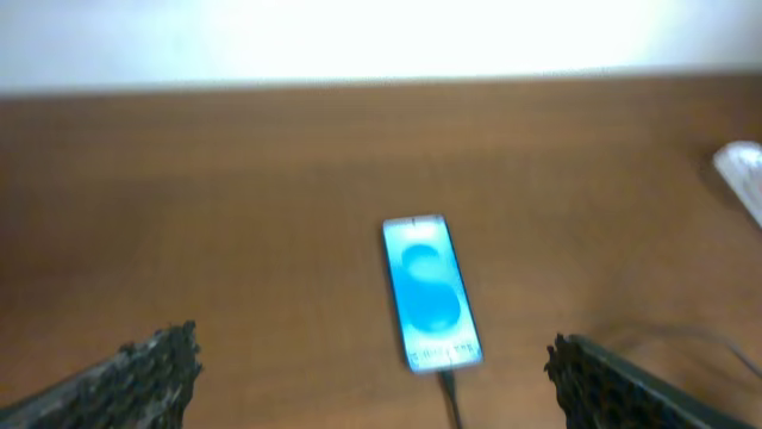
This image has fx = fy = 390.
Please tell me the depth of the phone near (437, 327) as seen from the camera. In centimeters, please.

38.4

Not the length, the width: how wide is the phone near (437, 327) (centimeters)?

7.4

